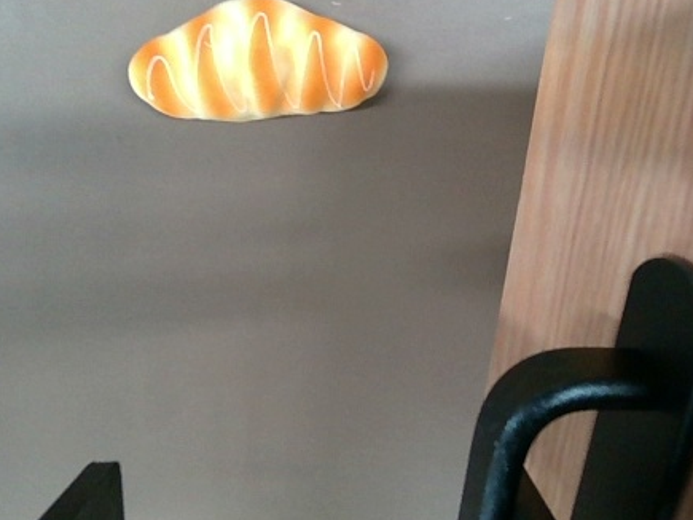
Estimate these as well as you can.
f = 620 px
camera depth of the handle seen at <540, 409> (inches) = 4.9
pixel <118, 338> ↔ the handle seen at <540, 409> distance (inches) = 13.0
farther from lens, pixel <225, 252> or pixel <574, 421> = pixel <225, 252>
